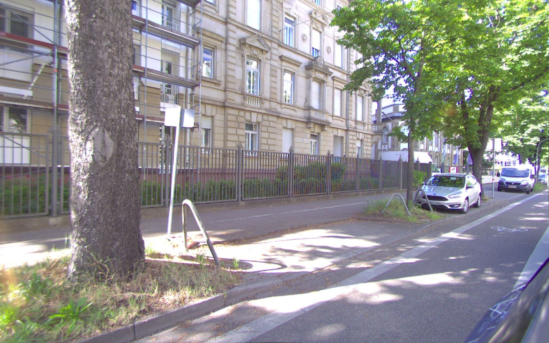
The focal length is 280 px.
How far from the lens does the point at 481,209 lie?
11713 mm

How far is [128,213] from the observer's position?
726 cm

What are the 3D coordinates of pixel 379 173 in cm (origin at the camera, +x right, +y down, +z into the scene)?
(631, 27, 1643)

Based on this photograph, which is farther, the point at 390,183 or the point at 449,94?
the point at 390,183

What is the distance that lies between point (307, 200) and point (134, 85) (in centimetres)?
943

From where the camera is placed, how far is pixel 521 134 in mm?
26620

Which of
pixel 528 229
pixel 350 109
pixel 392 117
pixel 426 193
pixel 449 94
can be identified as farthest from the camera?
pixel 392 117

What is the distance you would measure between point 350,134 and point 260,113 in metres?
10.2

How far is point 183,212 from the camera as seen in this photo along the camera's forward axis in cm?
823

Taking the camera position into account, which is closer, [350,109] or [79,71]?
[79,71]

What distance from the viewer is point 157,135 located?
13640 mm

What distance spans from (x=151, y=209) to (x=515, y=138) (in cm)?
3231

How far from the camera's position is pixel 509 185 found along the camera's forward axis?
75.6 feet

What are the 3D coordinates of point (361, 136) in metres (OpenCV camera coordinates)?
(8.18, -2.75, 25.67)

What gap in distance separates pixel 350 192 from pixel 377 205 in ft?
14.5

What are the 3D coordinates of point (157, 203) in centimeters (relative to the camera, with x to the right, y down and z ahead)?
(-330, 97, 825)

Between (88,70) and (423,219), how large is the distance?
29.7ft

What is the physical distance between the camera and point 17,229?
5.74 metres

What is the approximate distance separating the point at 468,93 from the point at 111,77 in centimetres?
1874

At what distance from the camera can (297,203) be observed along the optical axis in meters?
11.0

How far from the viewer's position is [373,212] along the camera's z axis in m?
9.11

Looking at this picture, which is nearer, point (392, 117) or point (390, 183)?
point (390, 183)

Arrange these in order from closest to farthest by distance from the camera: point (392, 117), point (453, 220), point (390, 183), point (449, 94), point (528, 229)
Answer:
point (528, 229) → point (453, 220) → point (449, 94) → point (390, 183) → point (392, 117)
